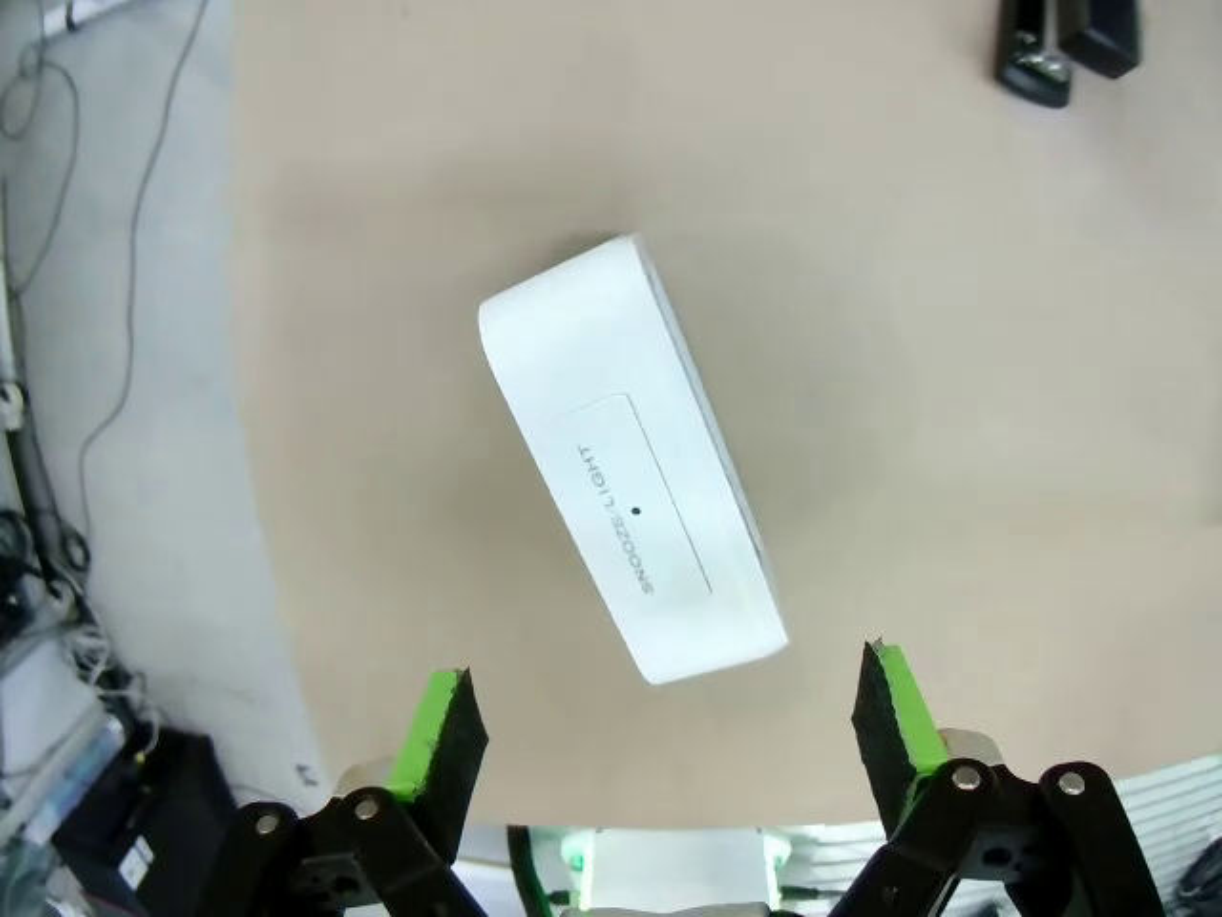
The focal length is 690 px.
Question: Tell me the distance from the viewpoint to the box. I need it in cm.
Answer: 18.6

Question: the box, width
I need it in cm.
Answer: 4.8

